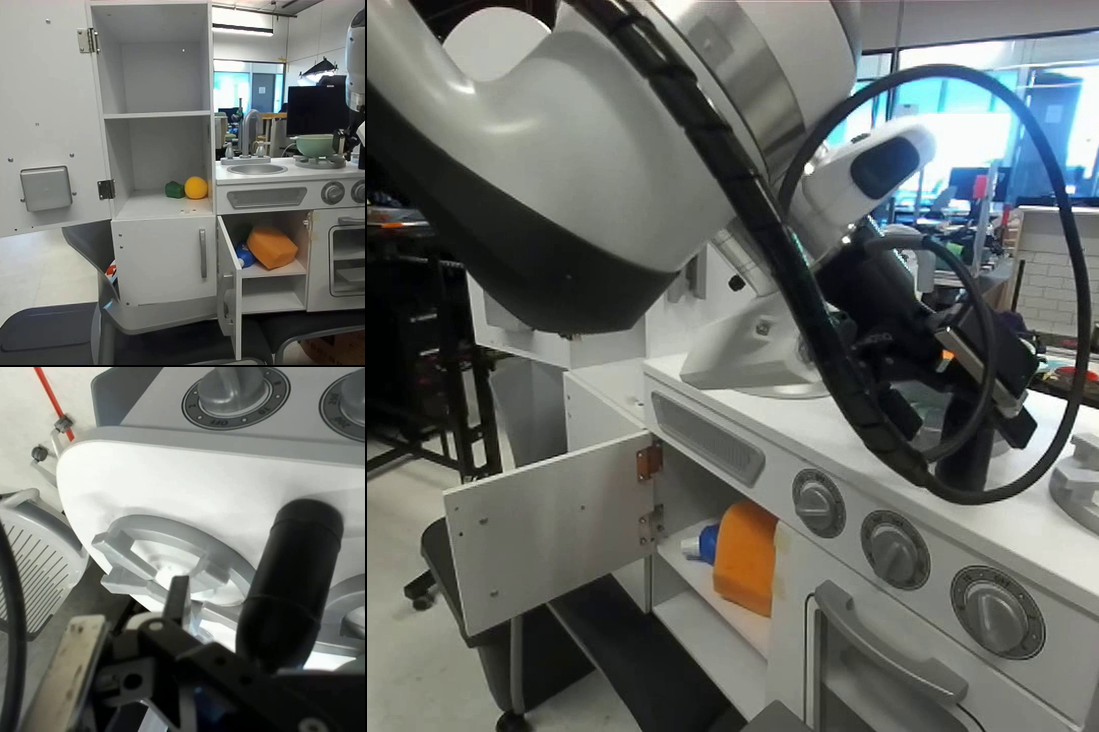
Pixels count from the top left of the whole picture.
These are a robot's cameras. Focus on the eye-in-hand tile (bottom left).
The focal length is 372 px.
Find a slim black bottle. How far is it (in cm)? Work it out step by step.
Location: (295, 575)
Opposite edges: (255, 573), (326, 597)
Span in the image = sqrt((326 - 255)^2 + (597 - 573)^2) = 75 px
True span: about 3.0 cm
Distance from the camera = focal length * true span / span in the image = 372 * 3.0 / 75 = 14.9 cm
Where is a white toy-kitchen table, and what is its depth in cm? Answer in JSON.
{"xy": [186, 481], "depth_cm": 18.8}
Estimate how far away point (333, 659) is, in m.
0.239
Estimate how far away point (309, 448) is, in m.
0.154
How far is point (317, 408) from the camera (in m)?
0.174
